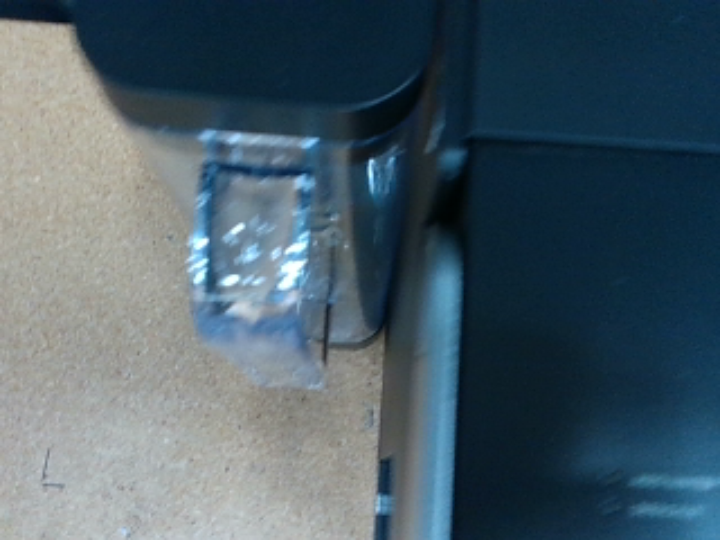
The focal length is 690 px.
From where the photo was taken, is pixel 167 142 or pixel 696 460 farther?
pixel 167 142

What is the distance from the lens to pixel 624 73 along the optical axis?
0.145 metres

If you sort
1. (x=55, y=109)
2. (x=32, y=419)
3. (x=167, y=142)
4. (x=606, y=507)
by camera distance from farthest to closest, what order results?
1. (x=55, y=109)
2. (x=32, y=419)
3. (x=167, y=142)
4. (x=606, y=507)

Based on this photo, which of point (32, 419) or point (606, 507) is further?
point (32, 419)

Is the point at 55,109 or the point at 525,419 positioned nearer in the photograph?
the point at 525,419

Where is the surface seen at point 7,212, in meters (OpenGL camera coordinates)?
(-0.239, 0.037, -0.458)

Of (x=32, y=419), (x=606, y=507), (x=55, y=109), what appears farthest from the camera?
(x=55, y=109)

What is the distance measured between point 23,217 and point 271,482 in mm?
238

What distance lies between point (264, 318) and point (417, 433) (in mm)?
60

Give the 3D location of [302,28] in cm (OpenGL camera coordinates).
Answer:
(-1.5, 5.1, -14.7)

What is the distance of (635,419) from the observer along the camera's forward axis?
0.125 meters

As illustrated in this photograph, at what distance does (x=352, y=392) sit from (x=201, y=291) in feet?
0.892

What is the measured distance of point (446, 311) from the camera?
5.16 inches

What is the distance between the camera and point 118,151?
1.545 feet

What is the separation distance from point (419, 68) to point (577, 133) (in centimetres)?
3.5

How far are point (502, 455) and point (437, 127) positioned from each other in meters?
0.067

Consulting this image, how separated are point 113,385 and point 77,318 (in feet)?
0.165

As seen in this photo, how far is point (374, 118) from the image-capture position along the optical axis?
14.9 centimetres

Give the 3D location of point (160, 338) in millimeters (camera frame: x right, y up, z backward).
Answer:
(-133, -44, -437)

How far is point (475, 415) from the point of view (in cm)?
12.5

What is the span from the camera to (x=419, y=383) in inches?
5.23

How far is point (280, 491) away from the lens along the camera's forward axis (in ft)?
1.357

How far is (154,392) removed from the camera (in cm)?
42.8
